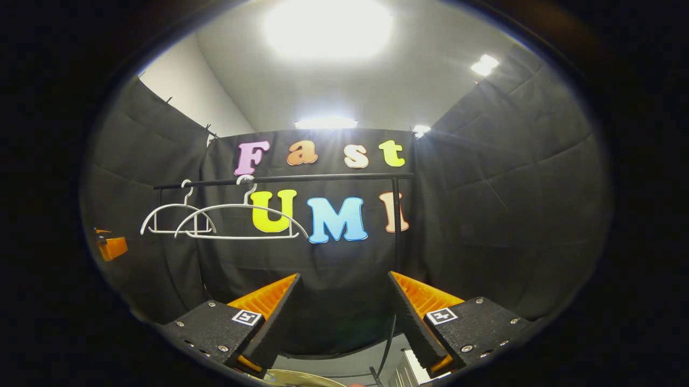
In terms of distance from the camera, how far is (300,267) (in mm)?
886

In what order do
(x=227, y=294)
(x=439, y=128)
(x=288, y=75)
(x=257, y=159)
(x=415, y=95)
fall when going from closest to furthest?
(x=227, y=294) → (x=439, y=128) → (x=257, y=159) → (x=288, y=75) → (x=415, y=95)

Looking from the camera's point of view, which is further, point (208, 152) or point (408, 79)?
point (408, 79)

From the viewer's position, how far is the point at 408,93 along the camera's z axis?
209.0 cm

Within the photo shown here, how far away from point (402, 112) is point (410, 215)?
2428 millimetres

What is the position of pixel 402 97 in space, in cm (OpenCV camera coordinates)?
(89.5, -181.1, 219.2)

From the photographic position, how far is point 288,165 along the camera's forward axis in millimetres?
1188

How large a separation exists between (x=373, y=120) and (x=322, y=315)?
324.9 centimetres

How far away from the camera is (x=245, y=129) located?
2682 mm

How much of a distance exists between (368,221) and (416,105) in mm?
2568

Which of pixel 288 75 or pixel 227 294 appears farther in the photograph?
pixel 288 75

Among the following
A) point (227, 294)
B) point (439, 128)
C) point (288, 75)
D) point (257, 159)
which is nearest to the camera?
point (227, 294)

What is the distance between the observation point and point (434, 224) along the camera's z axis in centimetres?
93.9

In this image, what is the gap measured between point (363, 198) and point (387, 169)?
0.338 meters

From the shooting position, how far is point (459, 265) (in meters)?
0.677

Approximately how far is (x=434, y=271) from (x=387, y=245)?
343mm

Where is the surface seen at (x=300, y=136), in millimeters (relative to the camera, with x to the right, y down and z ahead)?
(-370, -567, 1301)

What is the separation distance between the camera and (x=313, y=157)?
1226mm

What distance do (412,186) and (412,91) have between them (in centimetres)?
205.6

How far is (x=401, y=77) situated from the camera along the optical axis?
178.1 centimetres

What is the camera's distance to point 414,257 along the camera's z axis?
99.4 centimetres

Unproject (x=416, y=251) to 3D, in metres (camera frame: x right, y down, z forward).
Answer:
(0.456, 0.393, 1.002)
